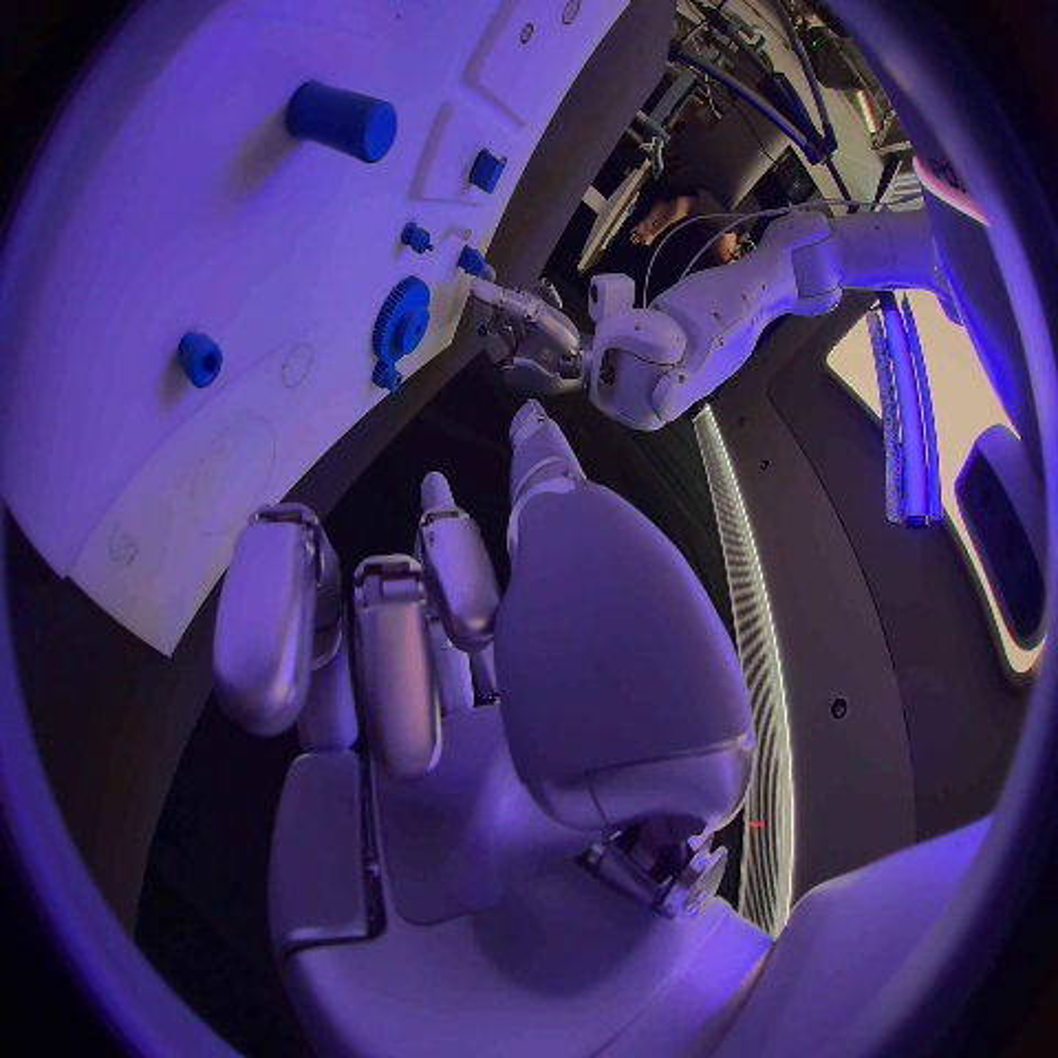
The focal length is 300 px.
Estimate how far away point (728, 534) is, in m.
1.667
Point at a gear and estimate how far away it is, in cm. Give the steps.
Pixel: (402, 322)
Opposite edges: (382, 362), (422, 283)
Size in pixels = sqrt((422 - 382)^2 + (362 - 283)^2) = 89 px
Actual size: about 5.8 cm
Depth = focal length * actual size / size in pixels = 300 * 5.8 / 89 = 19.6 cm
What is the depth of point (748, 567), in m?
1.428
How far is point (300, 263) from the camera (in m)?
0.092
